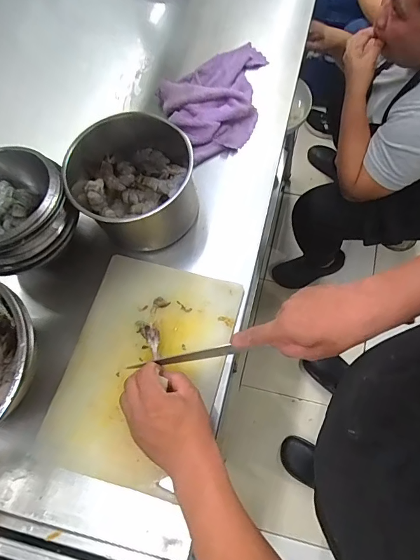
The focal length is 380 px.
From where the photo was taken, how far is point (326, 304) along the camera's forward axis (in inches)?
15.67

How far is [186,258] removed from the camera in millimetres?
593

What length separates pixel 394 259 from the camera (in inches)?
53.44

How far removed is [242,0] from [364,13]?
0.606 metres

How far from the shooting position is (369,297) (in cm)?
38.8

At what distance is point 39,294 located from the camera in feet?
1.965

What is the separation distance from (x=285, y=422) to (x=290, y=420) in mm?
17

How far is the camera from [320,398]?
125.2 cm

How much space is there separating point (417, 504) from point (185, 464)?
0.242m

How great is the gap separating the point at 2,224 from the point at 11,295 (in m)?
0.116

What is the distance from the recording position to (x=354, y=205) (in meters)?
1.028

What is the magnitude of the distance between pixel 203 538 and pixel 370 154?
0.805 meters

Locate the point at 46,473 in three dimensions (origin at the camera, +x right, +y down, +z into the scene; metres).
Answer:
(-0.206, 0.247, 0.508)

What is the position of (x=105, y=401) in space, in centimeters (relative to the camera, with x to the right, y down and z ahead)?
(-13.7, 16.1, 52.2)

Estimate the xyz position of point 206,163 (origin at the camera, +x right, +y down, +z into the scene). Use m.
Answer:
(-0.004, -0.196, 0.643)

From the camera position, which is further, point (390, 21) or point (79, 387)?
point (390, 21)

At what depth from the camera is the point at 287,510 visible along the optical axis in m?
1.101

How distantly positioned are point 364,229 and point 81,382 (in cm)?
85.4

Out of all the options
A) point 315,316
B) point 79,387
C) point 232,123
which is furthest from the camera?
point 232,123

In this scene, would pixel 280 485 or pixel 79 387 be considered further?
pixel 280 485

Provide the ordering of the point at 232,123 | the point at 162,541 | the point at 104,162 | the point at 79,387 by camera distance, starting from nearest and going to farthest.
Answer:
1. the point at 162,541
2. the point at 79,387
3. the point at 104,162
4. the point at 232,123

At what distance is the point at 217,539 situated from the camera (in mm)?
351
